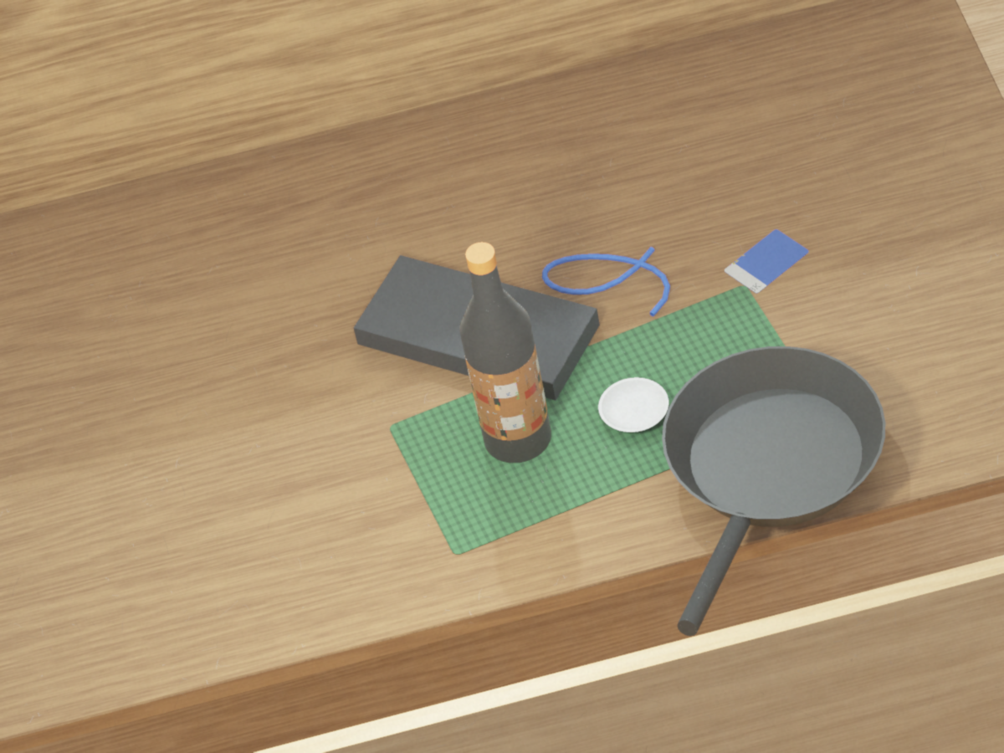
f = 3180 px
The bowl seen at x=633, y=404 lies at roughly 11.5 ft from the camera.
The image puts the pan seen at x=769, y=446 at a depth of 11.3 ft.
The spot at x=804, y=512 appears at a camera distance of 11.0 ft.
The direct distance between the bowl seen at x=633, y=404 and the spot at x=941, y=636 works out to 1.8 ft.
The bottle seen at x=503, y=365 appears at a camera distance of 11.1 ft.
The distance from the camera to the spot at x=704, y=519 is 11.2 ft.
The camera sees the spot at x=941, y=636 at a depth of 10.1 ft.
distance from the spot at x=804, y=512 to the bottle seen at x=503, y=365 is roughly 1.2 ft
